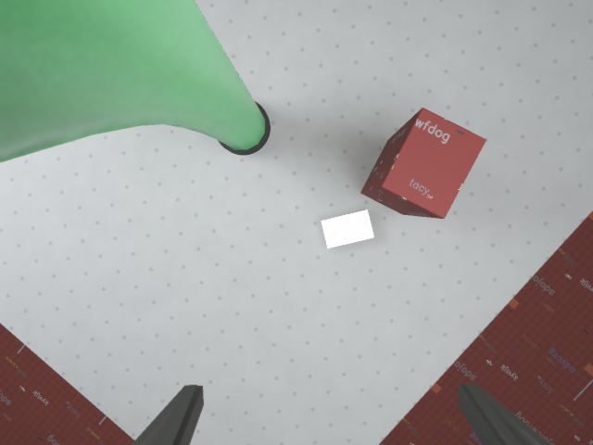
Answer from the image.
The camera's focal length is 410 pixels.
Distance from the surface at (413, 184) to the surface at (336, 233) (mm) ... 234 millimetres
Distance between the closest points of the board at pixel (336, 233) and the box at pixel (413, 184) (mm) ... 19 millimetres
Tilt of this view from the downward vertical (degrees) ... 4°
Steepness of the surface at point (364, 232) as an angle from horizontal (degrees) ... 0°
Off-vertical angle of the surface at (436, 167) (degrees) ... 90°
